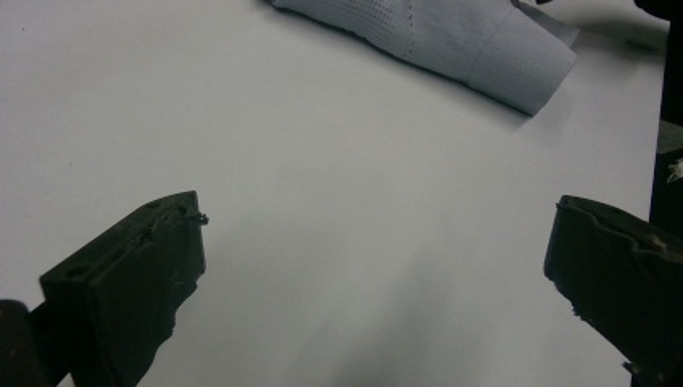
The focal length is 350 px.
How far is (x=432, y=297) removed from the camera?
162 millimetres

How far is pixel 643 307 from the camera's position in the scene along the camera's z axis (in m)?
0.06

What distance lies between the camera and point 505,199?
0.20 metres

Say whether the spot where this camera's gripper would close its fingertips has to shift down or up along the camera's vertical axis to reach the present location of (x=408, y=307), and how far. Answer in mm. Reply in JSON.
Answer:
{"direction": "down", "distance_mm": 44}

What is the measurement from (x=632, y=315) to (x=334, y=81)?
229 mm

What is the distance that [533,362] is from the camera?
0.486 ft

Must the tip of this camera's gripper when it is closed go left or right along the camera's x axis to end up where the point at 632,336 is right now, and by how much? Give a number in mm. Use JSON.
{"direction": "right", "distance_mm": 44}

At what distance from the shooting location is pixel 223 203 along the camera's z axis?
0.18 m

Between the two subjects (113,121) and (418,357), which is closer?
(418,357)

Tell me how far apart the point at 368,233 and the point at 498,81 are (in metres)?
0.16

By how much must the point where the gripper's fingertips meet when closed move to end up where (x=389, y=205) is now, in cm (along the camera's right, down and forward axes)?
(1.6, -0.1, 7.9)

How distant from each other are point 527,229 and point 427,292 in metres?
0.07

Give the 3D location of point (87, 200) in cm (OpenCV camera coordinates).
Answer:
(-12.8, 0.3, 17.5)

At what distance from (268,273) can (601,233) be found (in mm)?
129

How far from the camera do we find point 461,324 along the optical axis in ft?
0.51

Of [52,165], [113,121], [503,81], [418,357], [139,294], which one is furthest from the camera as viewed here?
[503,81]

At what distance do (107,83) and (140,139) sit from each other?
2.53 inches

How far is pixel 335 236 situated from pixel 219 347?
0.07m

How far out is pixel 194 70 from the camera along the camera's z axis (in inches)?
9.85

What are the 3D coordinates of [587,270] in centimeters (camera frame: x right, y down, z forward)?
(5.2, 1.6, 7.3)

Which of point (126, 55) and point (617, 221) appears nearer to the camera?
point (617, 221)

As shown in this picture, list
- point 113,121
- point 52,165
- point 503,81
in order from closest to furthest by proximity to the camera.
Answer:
1. point 52,165
2. point 113,121
3. point 503,81

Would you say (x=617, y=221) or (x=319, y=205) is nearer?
(x=617, y=221)

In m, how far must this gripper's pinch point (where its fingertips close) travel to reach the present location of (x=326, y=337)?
0.06

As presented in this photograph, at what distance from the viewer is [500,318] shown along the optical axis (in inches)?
6.24

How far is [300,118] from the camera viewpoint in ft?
0.75

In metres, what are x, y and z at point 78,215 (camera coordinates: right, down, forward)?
(-0.129, 0.010, 0.169)
